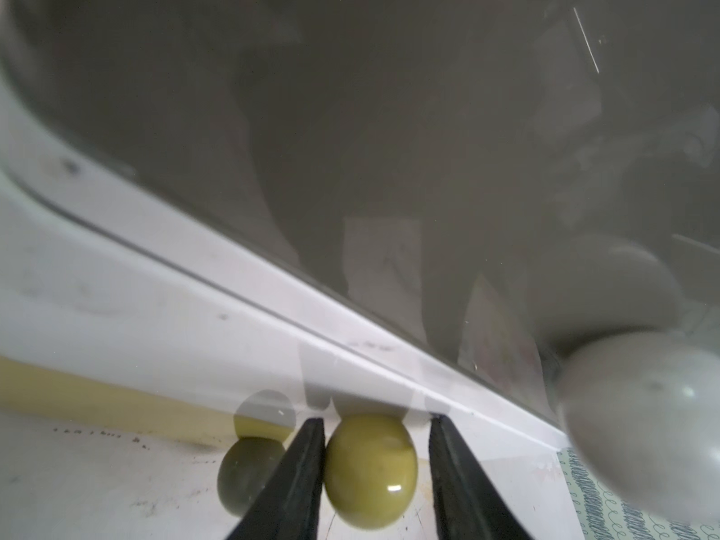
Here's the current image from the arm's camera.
Input: Camera distance of point (x=25, y=448)? Answer in inches.
Output: 4.7 inches
Input: Camera distance of the yellow knob seen at (x=370, y=472)? Answer in inches.
Output: 3.2 inches
Input: Camera distance of point (x=387, y=481)? Answer in inches.
Output: 3.2 inches
